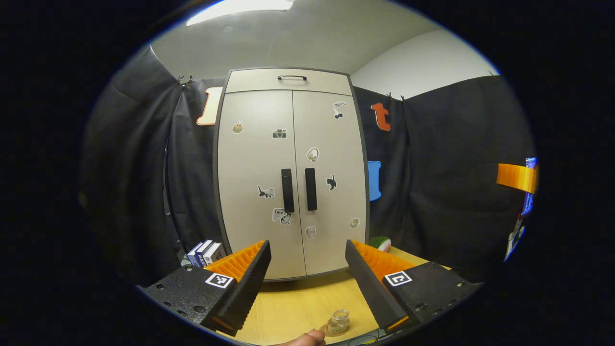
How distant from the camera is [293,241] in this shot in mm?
481

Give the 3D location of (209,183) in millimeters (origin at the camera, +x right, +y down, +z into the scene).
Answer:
(-517, 50, 707)

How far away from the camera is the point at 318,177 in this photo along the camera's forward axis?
1.659 ft

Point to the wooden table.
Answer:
(298, 303)

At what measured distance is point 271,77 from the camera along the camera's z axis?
0.476 m

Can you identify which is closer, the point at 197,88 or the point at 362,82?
the point at 197,88

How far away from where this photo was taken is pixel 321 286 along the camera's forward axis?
52.6 cm

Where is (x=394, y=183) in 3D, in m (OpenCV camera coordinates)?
(0.683, 0.077, 1.050)

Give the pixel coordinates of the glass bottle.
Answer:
[338, 320]

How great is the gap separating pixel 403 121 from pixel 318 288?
57.93 inches

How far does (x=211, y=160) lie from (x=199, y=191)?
0.202m

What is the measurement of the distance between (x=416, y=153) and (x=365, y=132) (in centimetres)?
50.6

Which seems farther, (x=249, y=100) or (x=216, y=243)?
(x=216, y=243)

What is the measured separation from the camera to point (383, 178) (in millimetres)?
1037

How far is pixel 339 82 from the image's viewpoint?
1.768 feet

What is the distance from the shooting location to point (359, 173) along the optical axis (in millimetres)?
541

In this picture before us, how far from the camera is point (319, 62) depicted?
1594mm

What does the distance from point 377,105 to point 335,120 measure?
797 mm
